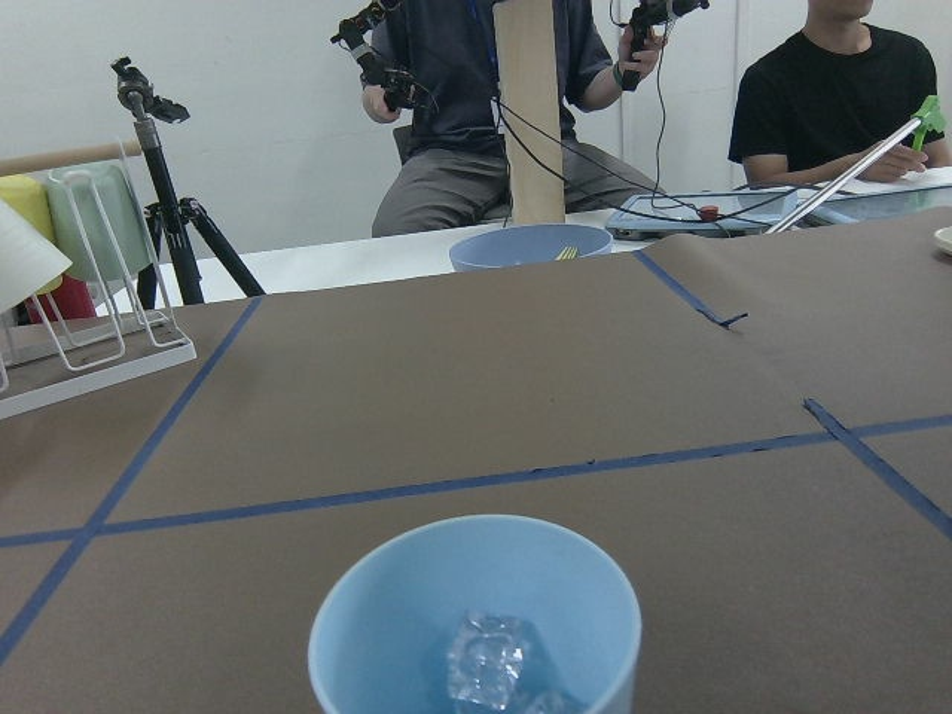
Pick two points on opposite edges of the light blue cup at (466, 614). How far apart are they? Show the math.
Actual span ~ 7.7 cm
Edge pixels: (317, 614), (638, 614)
Span in pixels = 638 - 317 = 321 px
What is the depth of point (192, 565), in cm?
32.8
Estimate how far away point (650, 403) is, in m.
0.424
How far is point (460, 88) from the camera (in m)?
1.599
